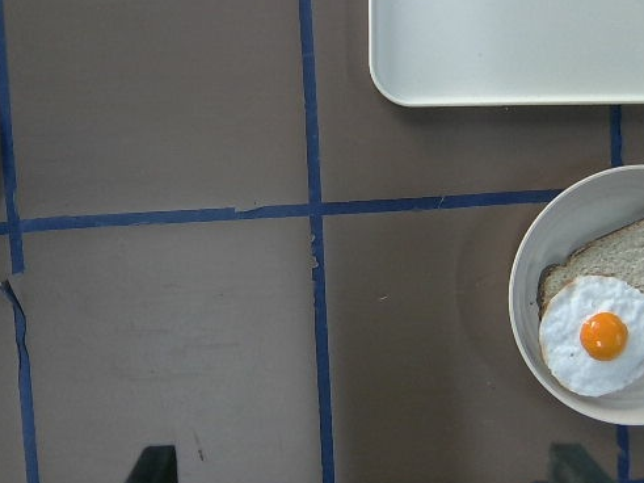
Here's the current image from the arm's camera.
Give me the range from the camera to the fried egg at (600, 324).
Roughly 0.457 m.
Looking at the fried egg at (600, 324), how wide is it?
Roughly 0.090 m.
